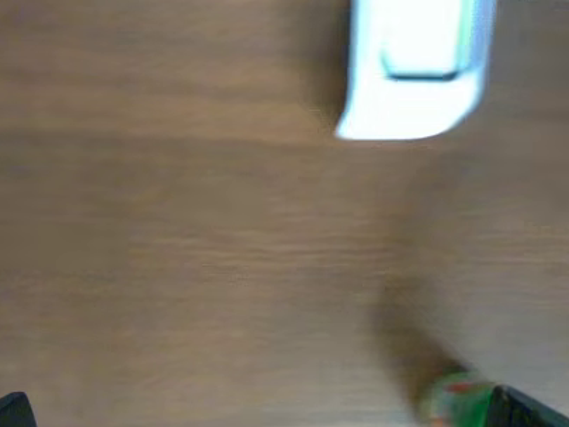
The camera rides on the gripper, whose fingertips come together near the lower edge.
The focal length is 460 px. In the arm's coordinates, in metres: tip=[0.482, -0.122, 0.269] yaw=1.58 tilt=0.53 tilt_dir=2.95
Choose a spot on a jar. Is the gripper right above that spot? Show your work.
Jar: at (455, 412)
Where the gripper would land: (222, 317)
Gap right in the image ~ 0.168 m
Gap up in the image ~ -0.065 m
Image right, in the arm's axes = (cos(yaw), sin(yaw)) = (cos(1.58), sin(1.58)) = (-0.009, 1.000)
Image up, in the arm's axes = (-sin(yaw), cos(yaw)) = (-1.000, -0.009)
Move = gap right * image right + gap up * image up = 0.168 * (-0.009, 1.000) + (-0.065) * (-1.000, -0.009) = (0.063, 0.169) m
Target = tip + move = (0.482, -0.122) + (0.063, 0.169) = (0.545, 0.047) m
Length of the move = sqrt(0.063**2 + 0.169**2) = 0.180 m
Lined up (within 0.02 m)? 0.180 >= 0.02, so no
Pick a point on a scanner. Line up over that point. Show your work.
Scanner: at (416, 68)
Where the gripper would land: (222, 317)
Gap right in the image ~ 0.132 m
Gap up in the image ~ 0.181 m
Image right, in the arm's axes = (cos(yaw), sin(yaw)) = (cos(1.58), sin(1.58)) = (-0.009, 1.000)
Image up, in the arm's axes = (-sin(yaw), cos(yaw)) = (-1.000, -0.009)
Move = gap right * image right + gap up * image up = 0.132 * (-0.009, 1.000) + 0.181 * (-1.000, -0.009) = (-0.182, 0.130) m
Target = tip + move = (0.482, -0.122) + (-0.182, 0.130) = (0.300, 0.008) m
Length of the move = sqrt((-0.182)**2 + 0.130**2) = 0.224 m
Lined up before moving (within 0.02 m)? 0.224 >= 0.02, so no
